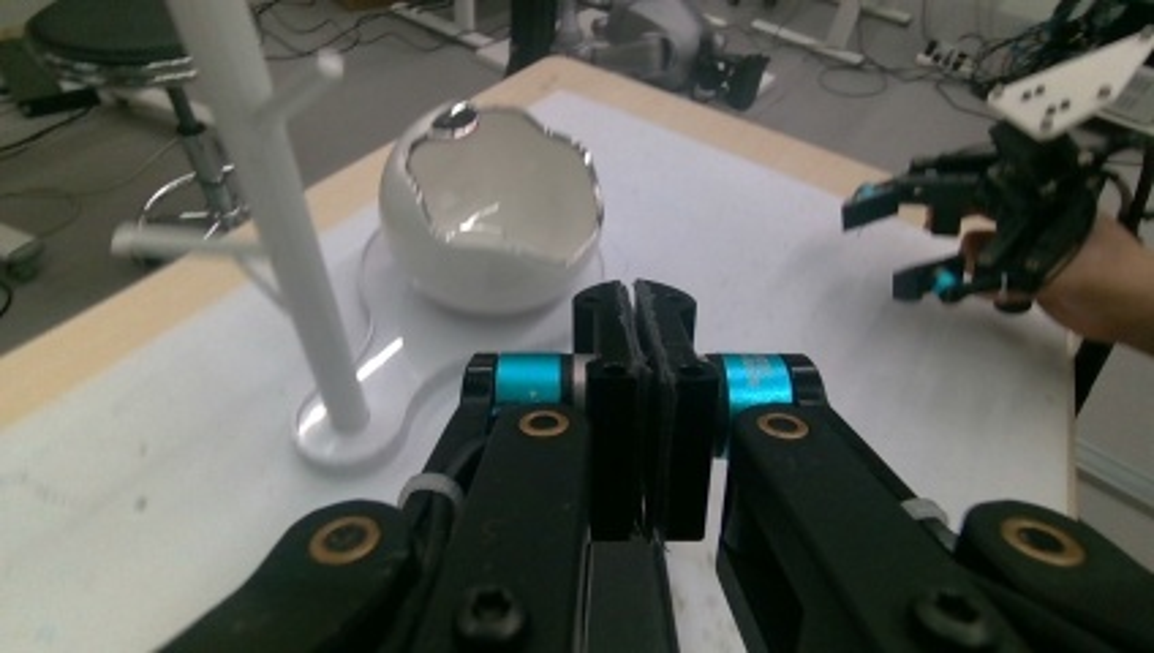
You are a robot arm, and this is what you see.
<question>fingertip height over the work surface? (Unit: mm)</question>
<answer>The drop is 202mm.</answer>
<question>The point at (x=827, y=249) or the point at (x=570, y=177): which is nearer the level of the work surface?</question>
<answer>The point at (x=827, y=249) is lower.</answer>
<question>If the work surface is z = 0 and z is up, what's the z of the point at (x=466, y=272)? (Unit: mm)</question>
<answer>Its height is 68mm.</answer>
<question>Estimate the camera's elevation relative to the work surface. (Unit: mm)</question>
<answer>The camera is at 289mm.</answer>
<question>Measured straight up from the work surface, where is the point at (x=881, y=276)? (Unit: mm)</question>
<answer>Its height is 0mm.</answer>
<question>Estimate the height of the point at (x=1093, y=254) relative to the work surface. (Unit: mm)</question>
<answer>It's 97mm up.</answer>
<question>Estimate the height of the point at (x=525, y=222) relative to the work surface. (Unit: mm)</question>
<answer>It's 41mm up.</answer>
